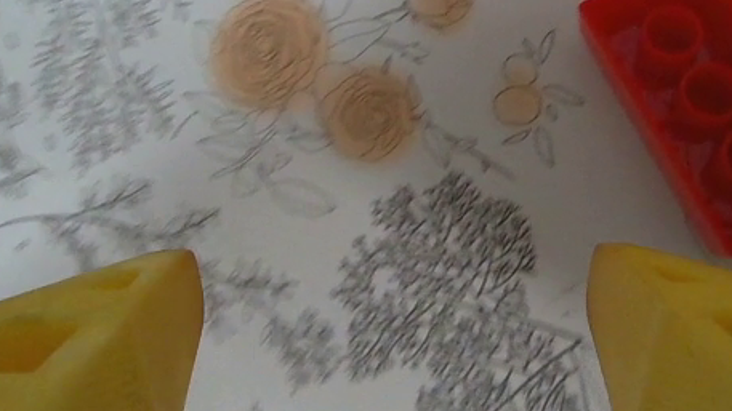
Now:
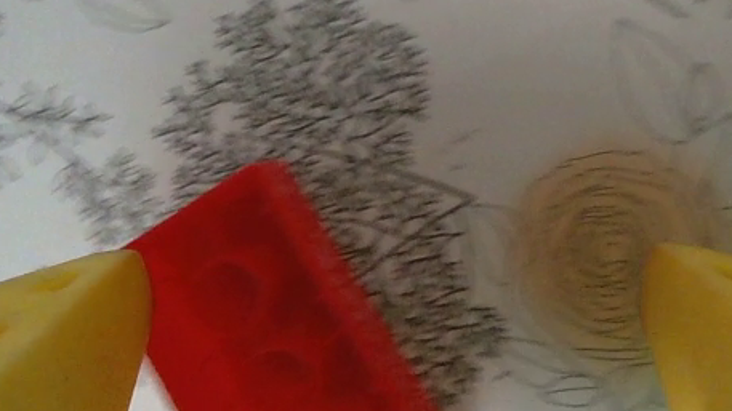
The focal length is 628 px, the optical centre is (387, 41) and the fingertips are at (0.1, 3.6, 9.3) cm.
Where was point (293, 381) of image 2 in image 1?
out of view
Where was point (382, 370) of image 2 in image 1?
out of view
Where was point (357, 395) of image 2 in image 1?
out of view
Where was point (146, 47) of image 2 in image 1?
[321, 227]
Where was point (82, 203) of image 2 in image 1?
[282, 352]
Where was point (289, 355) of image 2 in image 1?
out of view
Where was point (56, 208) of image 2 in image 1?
[264, 357]
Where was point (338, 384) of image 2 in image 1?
out of view
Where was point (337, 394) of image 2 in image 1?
out of view
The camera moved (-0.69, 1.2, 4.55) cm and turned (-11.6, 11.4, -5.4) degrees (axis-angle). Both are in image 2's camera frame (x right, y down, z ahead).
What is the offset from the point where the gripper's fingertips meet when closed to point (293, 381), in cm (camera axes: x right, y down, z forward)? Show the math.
Match in image 1: out of view, so can't triangulate
Depth by eye ≈ 9.6 cm
Right of the camera = (x − centre x) × depth ÷ focal length = (293 − 387) × 9.6 ÷ 628 = -1.4 cm
Down from the camera = (y − centre y) × depth ÷ focal length = (381 − 41) × 9.6 ÷ 628 = 5.2 cm
From the fingertips = (right, down, depth) − fingertips = (-1.4, 5.2, 9.6) − (0.1, 3.6, 9.3) = (-1.5, 1.6, 0.3) cm
Between the fingers? maybe
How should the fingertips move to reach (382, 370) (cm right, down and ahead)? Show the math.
Match in image 1: out of view, so can't triangulate
Depth by eye ≈ 9.9 cm
Right of the camera = (x − centre x) × depth ÷ focal length = (382 − 387) × 9.9 ÷ 628 = -0.1 cm
Down from the camera = (y − centre y) × depth ÷ focal length = (370 − 41) × 9.9 ÷ 628 = 5.2 cm
From the fingertips = (right, down, depth) − fingertips = (-0.1, 5.2, 9.9) − (0.1, 3.6, 9.3) = (-0.2, 1.6, 0.6) cm
Between the fingers? maybe
